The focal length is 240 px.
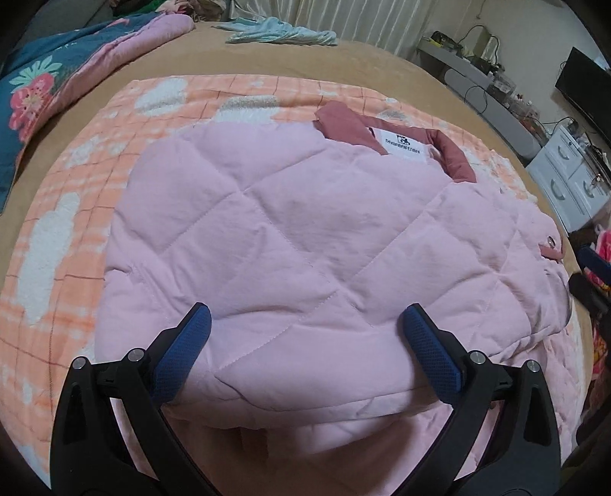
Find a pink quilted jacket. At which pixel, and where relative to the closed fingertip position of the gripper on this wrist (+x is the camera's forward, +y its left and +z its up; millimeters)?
(286,221), offset (-18, 9, 45)

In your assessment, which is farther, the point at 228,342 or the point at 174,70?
the point at 174,70

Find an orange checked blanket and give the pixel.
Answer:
[69,244]

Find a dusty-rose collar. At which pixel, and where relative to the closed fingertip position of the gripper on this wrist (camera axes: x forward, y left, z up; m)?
(344, 122), offset (0.103, -0.043, 0.168)

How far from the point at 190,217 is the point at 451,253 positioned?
14.3 centimetres

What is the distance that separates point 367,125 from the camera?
0.272 meters

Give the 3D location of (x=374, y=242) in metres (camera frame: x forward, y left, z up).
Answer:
(0.116, -0.035, 0.000)

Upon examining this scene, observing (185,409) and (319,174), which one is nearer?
(185,409)

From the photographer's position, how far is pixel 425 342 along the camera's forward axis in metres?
0.081

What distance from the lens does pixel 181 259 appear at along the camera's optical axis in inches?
3.96

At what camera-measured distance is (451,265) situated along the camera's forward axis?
0.113 metres

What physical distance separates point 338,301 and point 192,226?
7.8 cm

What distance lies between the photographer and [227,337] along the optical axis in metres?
0.091

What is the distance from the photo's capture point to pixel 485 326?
0.317ft

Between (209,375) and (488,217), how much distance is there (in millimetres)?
203

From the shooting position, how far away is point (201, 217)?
0.356 feet

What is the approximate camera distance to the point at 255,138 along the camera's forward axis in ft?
0.452

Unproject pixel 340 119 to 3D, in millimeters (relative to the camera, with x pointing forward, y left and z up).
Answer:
(236, -39, 138)

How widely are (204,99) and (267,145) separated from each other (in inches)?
9.33
